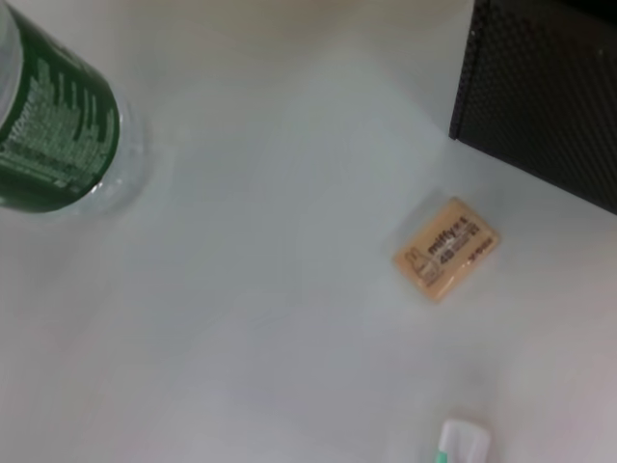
**Question:** To bring the beige eraser to the bottle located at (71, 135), should the robot move it toward the left or the right side of the image?
**Answer:** Left.

**Question:** As the frame is displayed, does the beige eraser sit down or up from the bottle?
**Answer:** Down.

**Question:** Is the beige eraser too wide for the robot's fingers, which open to 5 cm? Return a boolean.
**Answer:** False

